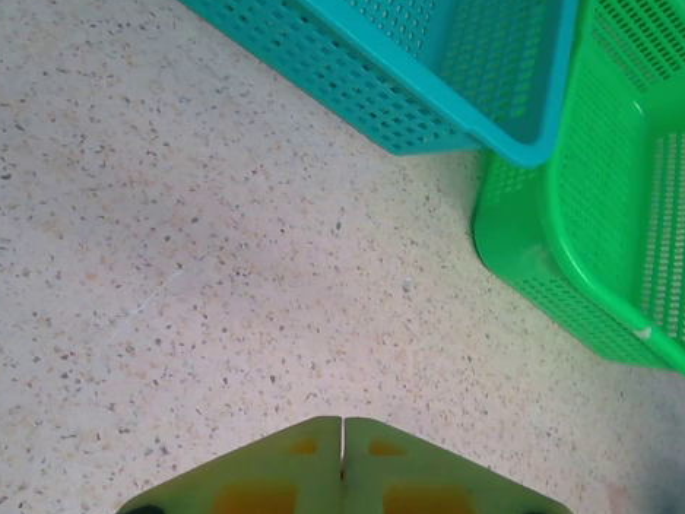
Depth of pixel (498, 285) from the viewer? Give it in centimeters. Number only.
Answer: 43.7
